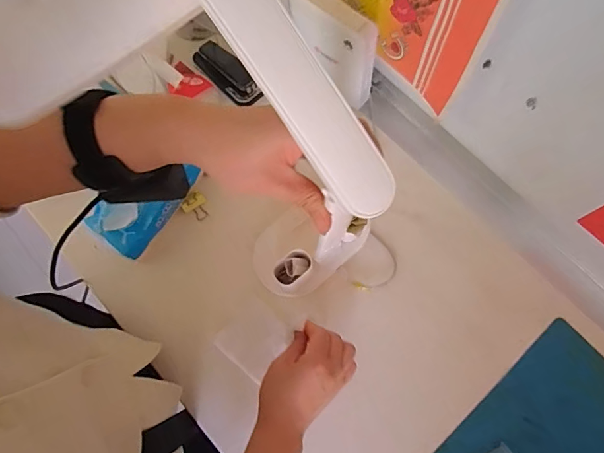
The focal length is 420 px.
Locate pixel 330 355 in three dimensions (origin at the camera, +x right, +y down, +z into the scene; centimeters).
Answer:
(3.2, 14.1, 45.3)

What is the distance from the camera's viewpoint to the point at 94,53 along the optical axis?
22.1 cm

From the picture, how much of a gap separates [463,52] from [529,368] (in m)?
0.399

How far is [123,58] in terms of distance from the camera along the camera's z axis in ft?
0.742

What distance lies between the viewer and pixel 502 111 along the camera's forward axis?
462 millimetres

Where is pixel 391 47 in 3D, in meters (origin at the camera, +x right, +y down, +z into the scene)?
(0.117, -0.231, 0.530)

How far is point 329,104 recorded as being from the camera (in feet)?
0.872

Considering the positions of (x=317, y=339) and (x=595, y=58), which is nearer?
(x=595, y=58)

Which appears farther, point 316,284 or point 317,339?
point 316,284

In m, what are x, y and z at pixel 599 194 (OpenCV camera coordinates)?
(0.330, -0.036, 0.434)

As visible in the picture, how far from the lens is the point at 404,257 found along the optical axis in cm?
55.2

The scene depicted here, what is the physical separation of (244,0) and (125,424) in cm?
32.2

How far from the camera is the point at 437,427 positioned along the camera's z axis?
491mm

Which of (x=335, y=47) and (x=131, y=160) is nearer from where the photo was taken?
(x=131, y=160)

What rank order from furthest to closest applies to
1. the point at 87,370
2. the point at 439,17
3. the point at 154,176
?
the point at 439,17
the point at 154,176
the point at 87,370

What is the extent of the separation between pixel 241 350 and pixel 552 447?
39.7 centimetres

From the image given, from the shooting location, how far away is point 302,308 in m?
0.535

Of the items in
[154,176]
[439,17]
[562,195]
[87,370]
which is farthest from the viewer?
[562,195]

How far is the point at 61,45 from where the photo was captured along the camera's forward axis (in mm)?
217

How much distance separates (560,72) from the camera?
0.385 m

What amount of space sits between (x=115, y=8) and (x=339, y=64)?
365 mm

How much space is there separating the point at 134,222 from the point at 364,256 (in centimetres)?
29.5
